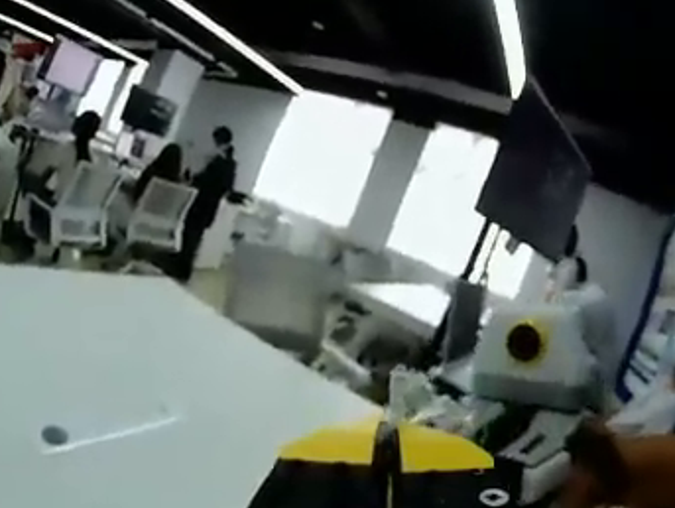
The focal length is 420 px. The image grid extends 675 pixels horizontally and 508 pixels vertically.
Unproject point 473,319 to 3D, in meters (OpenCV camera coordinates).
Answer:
(0.404, 0.203, 1.201)

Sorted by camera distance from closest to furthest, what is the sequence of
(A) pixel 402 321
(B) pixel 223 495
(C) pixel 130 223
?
(B) pixel 223 495
(A) pixel 402 321
(C) pixel 130 223

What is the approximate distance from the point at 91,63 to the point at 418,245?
4.00 metres

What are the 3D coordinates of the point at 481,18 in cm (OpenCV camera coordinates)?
(105.0, -178.1, 266.2)

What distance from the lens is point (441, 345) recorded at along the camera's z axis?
1117 millimetres

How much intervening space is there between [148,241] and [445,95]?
3.23 metres

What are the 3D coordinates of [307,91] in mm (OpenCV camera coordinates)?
(-456, -2270, 5576)

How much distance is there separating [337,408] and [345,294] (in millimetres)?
1631

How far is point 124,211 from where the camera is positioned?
9.830ft

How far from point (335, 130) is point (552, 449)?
5.58m

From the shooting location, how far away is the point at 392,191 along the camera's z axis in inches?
202.82

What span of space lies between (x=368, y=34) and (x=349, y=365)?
3.30 m

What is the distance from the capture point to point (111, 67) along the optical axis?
531.5 cm

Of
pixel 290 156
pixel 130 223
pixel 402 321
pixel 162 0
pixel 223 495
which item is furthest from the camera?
pixel 290 156

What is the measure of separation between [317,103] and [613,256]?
4347 mm

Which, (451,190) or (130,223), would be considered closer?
(130,223)

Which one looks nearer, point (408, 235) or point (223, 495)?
point (223, 495)

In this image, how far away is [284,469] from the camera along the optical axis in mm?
85

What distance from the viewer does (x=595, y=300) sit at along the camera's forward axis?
21.9 centimetres

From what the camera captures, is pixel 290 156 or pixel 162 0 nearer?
pixel 162 0

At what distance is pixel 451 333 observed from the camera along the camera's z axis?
41.48 inches

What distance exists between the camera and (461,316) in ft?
3.66

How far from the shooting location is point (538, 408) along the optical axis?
0.22 m
